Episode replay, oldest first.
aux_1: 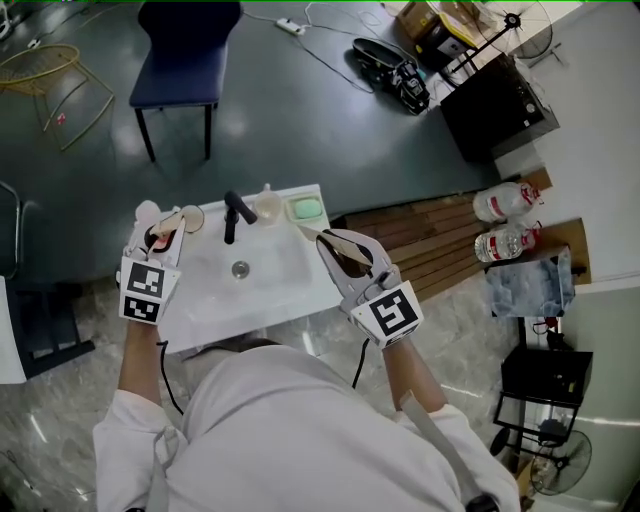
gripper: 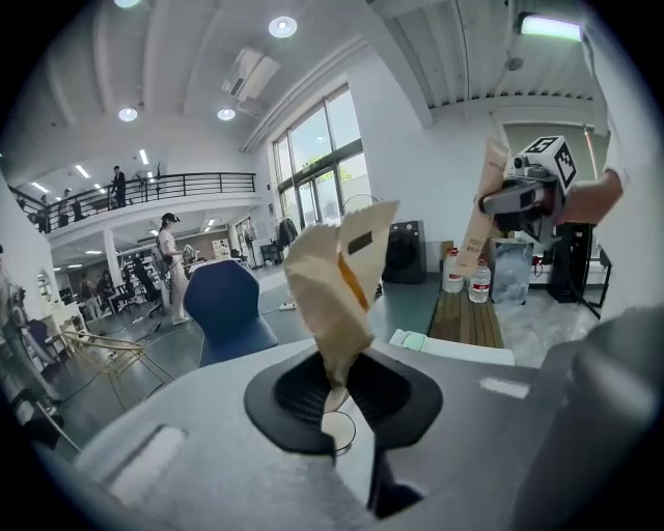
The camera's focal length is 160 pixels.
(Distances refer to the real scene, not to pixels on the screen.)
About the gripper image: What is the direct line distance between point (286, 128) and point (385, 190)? My estimate is 13.9 ft.
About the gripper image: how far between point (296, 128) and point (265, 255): Looks like 15.0 ft.
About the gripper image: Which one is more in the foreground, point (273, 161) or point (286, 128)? I'd say point (286, 128).
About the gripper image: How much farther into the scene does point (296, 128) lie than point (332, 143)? Point (296, 128) is farther by 2.0 ft.
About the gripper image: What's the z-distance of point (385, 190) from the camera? Point (385, 190) sits about 8.8 ft away.
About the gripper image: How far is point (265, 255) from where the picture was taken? I'd estimate 18.5 ft.
